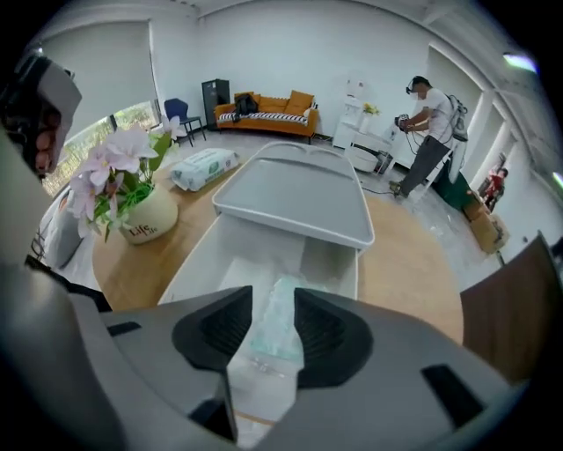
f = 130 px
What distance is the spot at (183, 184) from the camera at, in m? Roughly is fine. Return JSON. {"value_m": 0.29}
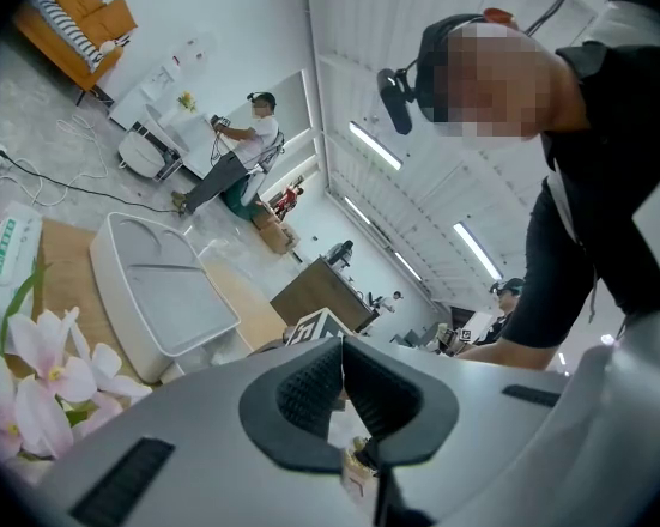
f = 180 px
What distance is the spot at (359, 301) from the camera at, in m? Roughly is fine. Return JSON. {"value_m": 1.08}
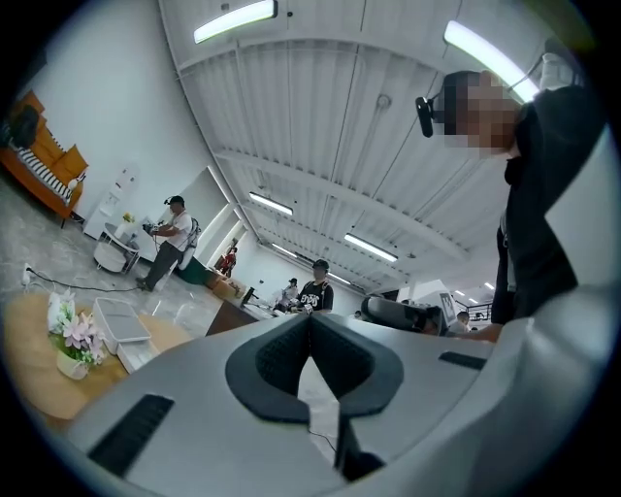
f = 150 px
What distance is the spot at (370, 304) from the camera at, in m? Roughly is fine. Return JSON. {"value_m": 0.18}
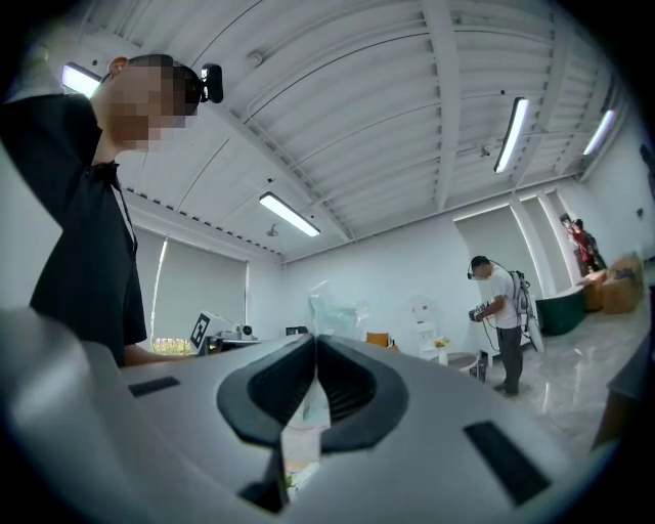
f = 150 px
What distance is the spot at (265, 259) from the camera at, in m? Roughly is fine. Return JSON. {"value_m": 3.71}
